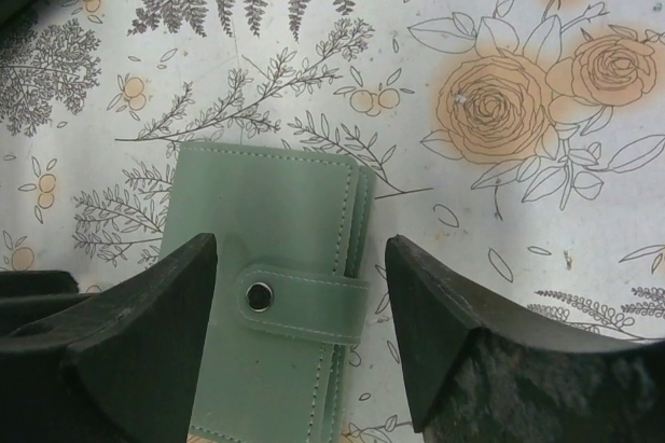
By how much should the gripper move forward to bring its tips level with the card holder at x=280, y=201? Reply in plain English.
Roughly 0.021 metres.
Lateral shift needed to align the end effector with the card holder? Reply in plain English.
Roughly 0.007 metres to the left.
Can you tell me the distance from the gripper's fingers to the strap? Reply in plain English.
About 0.021 metres from the strap.
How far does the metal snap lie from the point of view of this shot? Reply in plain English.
Depth: 0.156 metres.
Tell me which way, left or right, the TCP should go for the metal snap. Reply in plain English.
left
